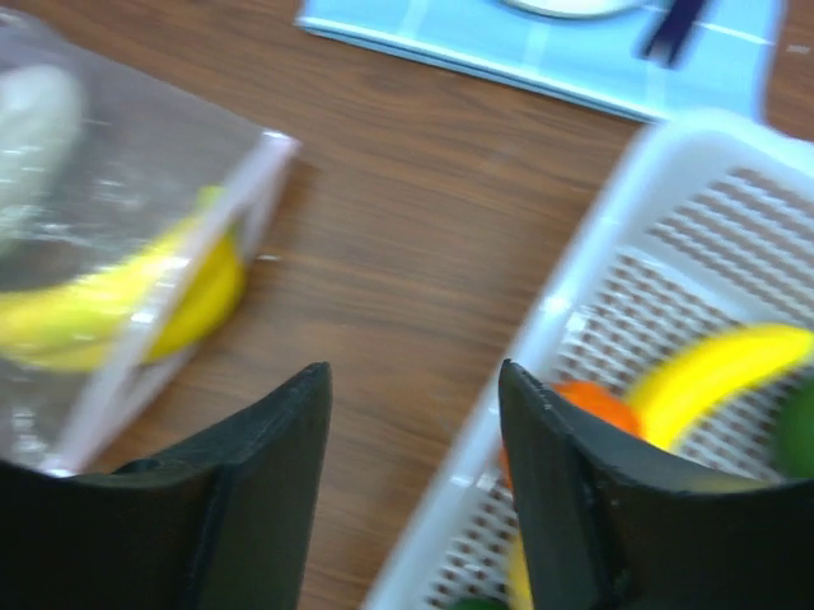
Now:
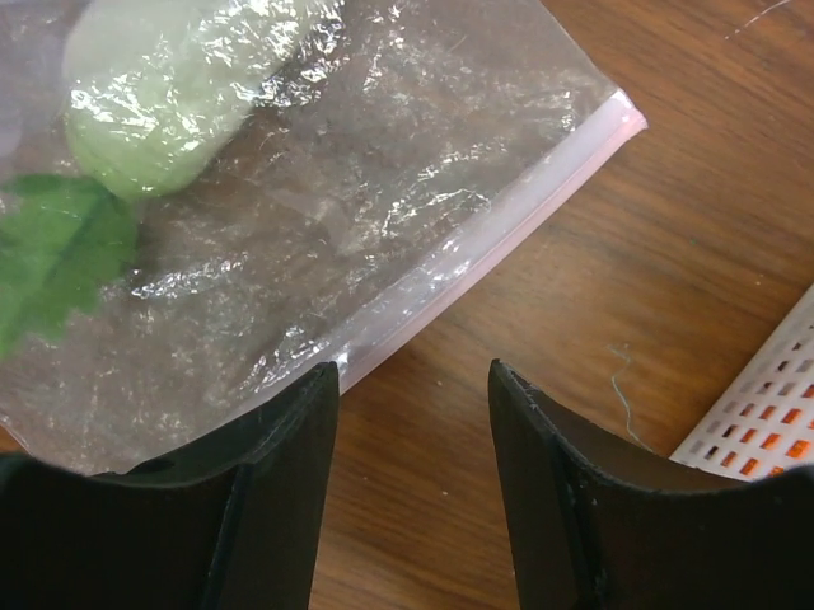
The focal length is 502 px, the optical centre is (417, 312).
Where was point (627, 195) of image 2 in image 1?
[429, 292]
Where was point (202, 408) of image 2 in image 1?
hidden
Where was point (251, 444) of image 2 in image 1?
on the gripper
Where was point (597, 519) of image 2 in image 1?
on the gripper
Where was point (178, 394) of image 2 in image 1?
hidden
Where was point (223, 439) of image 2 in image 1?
on the gripper
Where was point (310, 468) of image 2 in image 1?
on the gripper
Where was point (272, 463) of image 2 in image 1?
on the gripper
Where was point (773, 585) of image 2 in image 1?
on the gripper
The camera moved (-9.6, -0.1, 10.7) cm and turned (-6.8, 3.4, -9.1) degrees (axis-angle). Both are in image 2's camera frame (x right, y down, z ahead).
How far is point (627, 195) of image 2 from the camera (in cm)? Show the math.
In image 1: (429, 292)
Lens distortion: small
Corrected for the turn = (429, 292) rotated by (6.8, -3.4, 9.1) degrees = (407, 232)
Shift in x = 407 - 627 = -220 px
Pixels from centre = 407 - 417 = -10 px
Depth = (focal length * move right - pixels from centre * move ahead) / shift = (502 * (-9.6) - (-10) * 10.7) / (-220) = (-4819.2 - (-107)) / (-220) = -4712.2 / (-220) = 21.4 cm
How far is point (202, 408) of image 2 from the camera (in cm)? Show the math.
In image 1: hidden, so can't triangulate
Estimated depth: about 20.1 cm
